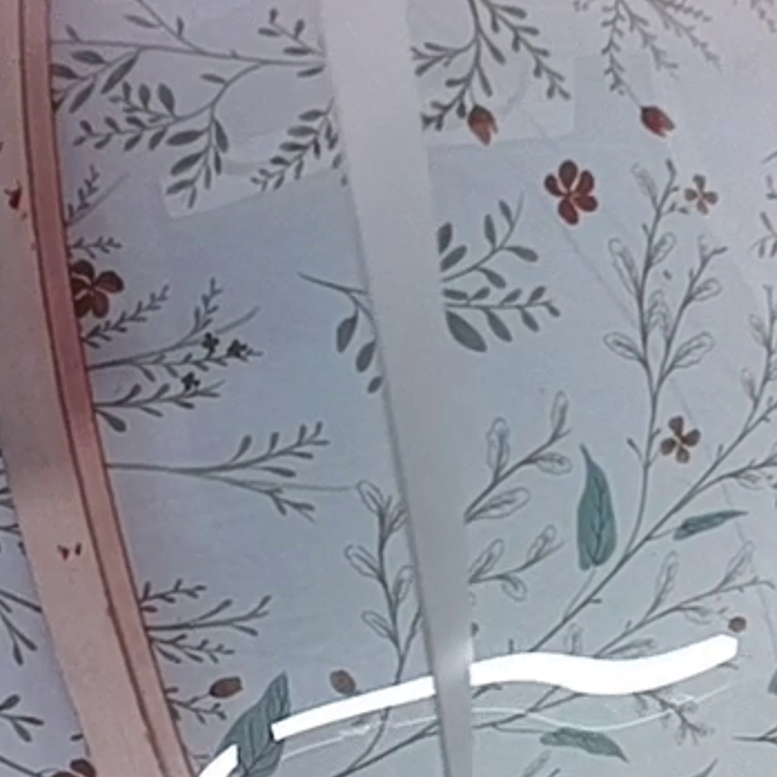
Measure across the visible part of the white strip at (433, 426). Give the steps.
True size ≈ 2.0 cm
Edges: (392, 433), (467, 421)
Size in the image = sqrt((467 - 392)^2 + (433 - 421)^2) = 76 px
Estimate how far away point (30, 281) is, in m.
0.134
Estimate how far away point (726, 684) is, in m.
0.244
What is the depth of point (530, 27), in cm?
18.5
